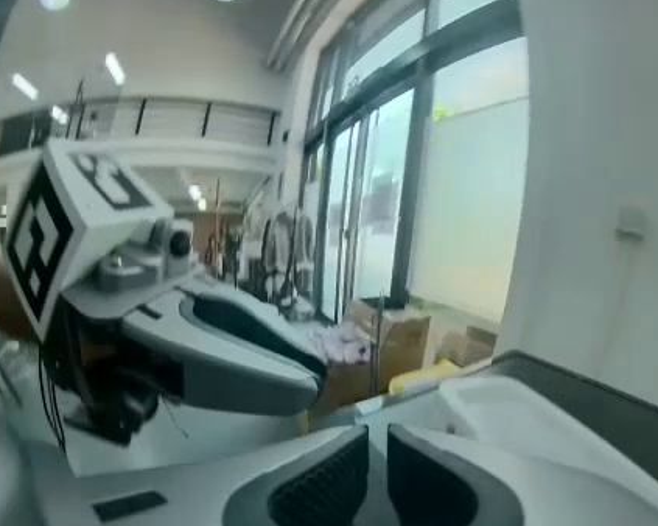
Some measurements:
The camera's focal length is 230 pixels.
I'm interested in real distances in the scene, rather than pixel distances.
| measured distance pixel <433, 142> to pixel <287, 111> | 128.7in |
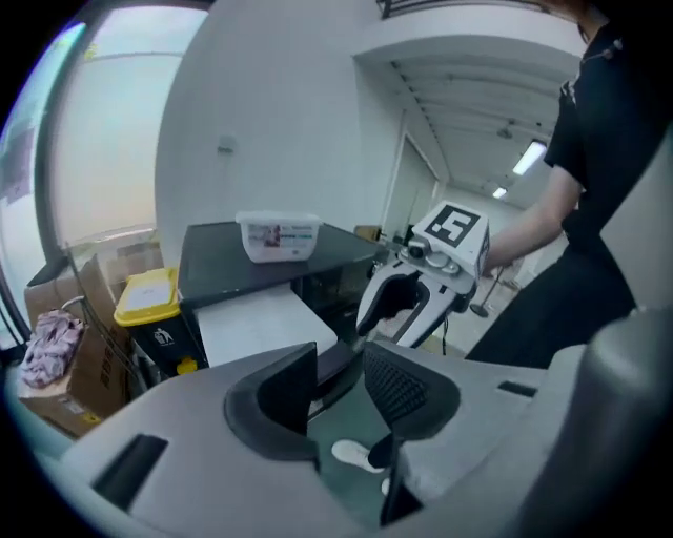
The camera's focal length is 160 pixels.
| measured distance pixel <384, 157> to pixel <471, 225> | 76.4in |
